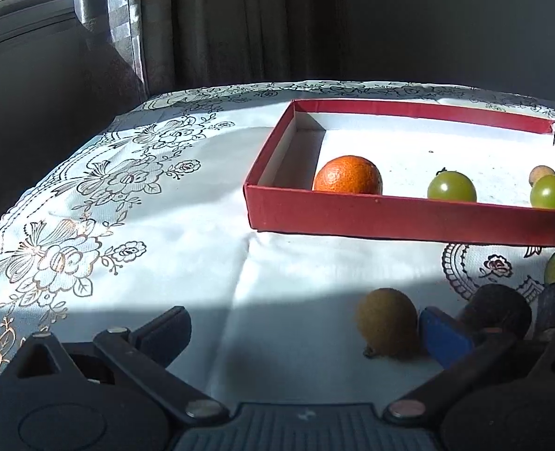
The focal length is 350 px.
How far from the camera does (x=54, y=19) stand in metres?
0.530

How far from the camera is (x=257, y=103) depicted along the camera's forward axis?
1.518 feet

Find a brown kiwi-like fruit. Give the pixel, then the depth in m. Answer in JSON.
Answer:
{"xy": [387, 322], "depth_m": 0.139}

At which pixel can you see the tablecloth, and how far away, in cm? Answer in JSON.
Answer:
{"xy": [138, 228], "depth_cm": 24.5}

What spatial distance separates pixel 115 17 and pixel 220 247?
59.6cm

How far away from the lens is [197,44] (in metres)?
0.621

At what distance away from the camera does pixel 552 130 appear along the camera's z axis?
0.297m

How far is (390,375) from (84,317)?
0.169 metres

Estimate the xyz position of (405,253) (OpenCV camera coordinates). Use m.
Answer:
(0.078, 0.017, 0.201)

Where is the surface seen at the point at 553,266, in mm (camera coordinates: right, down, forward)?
(157, 24, 151)

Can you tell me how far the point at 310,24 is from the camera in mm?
1037

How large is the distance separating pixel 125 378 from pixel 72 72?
2.513 ft

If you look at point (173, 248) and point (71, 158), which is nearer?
point (173, 248)

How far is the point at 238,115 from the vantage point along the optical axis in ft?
1.434

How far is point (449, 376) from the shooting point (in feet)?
0.225

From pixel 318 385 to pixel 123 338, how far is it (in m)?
0.085

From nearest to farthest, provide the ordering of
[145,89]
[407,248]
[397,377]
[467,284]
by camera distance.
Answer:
[397,377] → [467,284] → [407,248] → [145,89]

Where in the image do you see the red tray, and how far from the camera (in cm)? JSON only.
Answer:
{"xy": [446, 220], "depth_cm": 19.2}

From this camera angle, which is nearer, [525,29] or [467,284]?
[467,284]

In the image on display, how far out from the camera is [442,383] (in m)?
0.066
